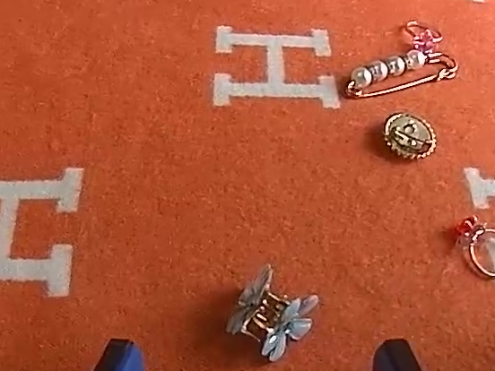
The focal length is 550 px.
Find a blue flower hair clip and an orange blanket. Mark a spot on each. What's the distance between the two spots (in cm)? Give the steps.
Blue flower hair clip: at (270, 315), depth ≈ 14.0 cm
Orange blanket: at (155, 235), depth ≈ 15.9 cm
Gap across the image ≈ 3.8 cm
Depth gap = 15.9 - 14.0 = 1.9 cm
Distance = √(gap across the image² + depth gap²) = √(3.8² + 1.9²) = 4.2 cm
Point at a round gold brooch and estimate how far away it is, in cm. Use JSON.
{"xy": [409, 137], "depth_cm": 18.6}
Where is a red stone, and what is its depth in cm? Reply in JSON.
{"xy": [489, 252], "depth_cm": 16.7}
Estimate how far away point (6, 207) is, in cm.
15.8
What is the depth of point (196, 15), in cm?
21.7
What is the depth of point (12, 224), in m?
0.155
